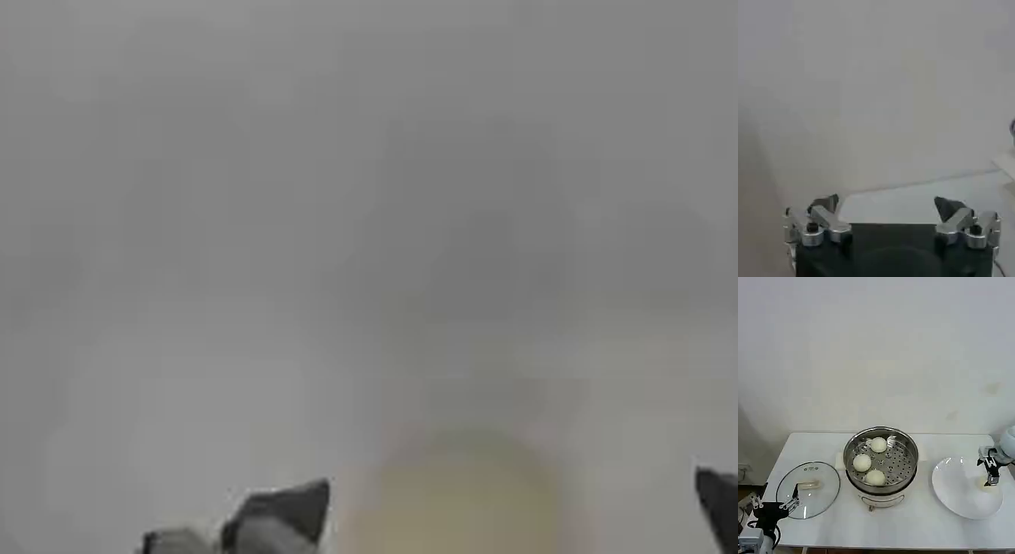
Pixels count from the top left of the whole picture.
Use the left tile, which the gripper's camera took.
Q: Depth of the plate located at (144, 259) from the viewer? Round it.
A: 28 centimetres.
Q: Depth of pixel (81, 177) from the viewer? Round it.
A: 28 centimetres.
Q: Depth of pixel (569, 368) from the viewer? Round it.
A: 30 centimetres.
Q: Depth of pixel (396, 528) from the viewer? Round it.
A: 30 centimetres.
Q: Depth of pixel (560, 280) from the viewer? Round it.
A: 30 centimetres.
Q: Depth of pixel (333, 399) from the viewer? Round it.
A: 29 centimetres.
